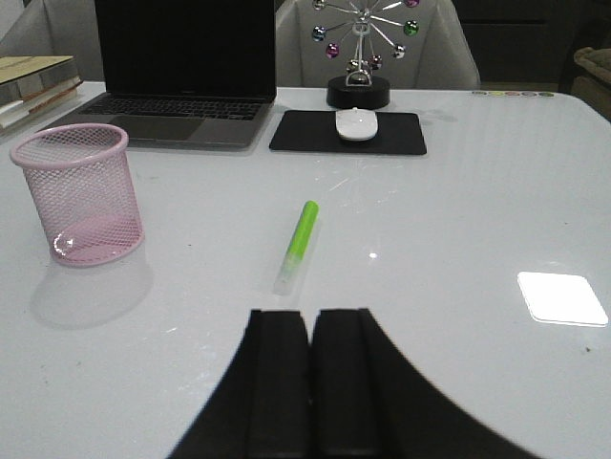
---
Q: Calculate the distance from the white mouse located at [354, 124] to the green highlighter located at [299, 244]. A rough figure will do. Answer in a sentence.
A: Measured point to point, the white mouse located at [354, 124] and the green highlighter located at [299, 244] are 281 millimeters apart.
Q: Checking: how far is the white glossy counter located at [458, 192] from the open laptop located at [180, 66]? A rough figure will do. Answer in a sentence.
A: The actual distance between the white glossy counter located at [458, 192] and the open laptop located at [180, 66] is close to 519 millimeters.
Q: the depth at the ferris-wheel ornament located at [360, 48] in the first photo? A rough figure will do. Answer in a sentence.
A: Judging by eye, the ferris-wheel ornament located at [360, 48] in the first photo is 745 millimeters from the camera.
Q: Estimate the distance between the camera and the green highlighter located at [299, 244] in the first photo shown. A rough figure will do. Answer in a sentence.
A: In camera coordinates, the green highlighter located at [299, 244] in the first photo shown has a depth of 417 millimeters.
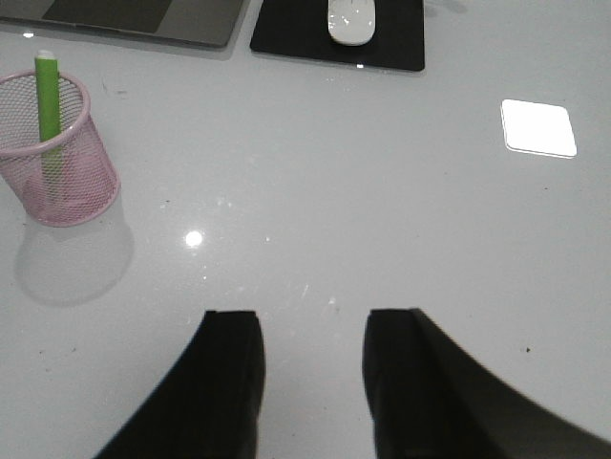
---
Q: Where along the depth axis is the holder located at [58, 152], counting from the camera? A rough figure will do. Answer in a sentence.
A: The camera sees the holder located at [58, 152] at a depth of 347 millimeters.
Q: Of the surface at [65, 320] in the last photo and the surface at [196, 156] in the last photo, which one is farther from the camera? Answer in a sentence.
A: Of the surface at [196, 156] in the last photo and the surface at [65, 320] in the last photo, the one sitting further away is the surface at [196, 156] in the last photo.
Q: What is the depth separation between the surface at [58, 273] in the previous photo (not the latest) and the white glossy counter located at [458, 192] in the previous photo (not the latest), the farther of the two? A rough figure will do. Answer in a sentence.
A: The depth of the white glossy counter located at [458, 192] in the previous photo (not the latest) minus the depth of the surface at [58, 273] in the previous photo (not the latest) comes out to 118 millimeters.
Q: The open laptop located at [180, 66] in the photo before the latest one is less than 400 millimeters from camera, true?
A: nope
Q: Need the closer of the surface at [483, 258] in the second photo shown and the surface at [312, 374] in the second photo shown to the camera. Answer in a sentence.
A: Between the surface at [483, 258] in the second photo shown and the surface at [312, 374] in the second photo shown, the one closer to the camera is the surface at [312, 374] in the second photo shown.
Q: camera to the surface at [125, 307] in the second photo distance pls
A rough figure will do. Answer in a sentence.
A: The surface at [125, 307] in the second photo has a depth from the camera of 371 millimeters.
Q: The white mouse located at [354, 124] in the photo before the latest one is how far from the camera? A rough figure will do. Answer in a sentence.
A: Along the camera's viewing axis, the white mouse located at [354, 124] in the photo before the latest one is 643 millimeters out.
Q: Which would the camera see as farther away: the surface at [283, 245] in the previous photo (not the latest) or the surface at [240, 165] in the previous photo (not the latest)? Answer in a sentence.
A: As for the surface at [283, 245] in the previous photo (not the latest) and the surface at [240, 165] in the previous photo (not the latest), the farther away is the surface at [240, 165] in the previous photo (not the latest).
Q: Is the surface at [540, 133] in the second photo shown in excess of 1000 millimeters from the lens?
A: nope
